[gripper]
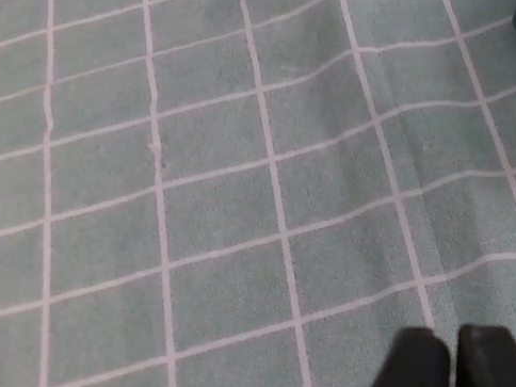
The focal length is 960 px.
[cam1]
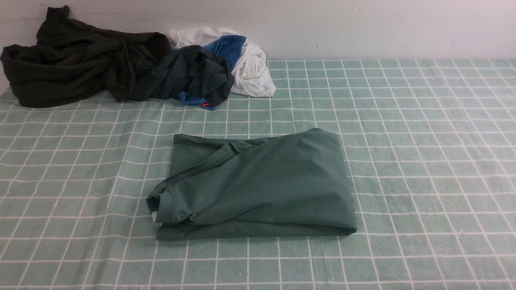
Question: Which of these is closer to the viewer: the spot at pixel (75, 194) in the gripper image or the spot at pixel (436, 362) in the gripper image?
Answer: Between the spot at pixel (75, 194) in the gripper image and the spot at pixel (436, 362) in the gripper image, the one closer to the camera is the spot at pixel (436, 362) in the gripper image.

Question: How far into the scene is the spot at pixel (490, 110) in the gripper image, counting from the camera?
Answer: The spot at pixel (490, 110) in the gripper image lies at roughly 38.8 cm from the camera.

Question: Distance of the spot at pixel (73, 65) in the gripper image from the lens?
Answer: Seen from the camera, the spot at pixel (73, 65) in the gripper image lies at a depth of 47.4 cm.

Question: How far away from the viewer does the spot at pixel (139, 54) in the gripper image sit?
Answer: The estimated depth of the spot at pixel (139, 54) in the gripper image from the camera is 46.6 cm.

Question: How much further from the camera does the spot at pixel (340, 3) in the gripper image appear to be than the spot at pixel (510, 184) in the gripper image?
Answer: Along the optical axis, the spot at pixel (340, 3) in the gripper image lies beyond the spot at pixel (510, 184) in the gripper image by 7.3 cm.

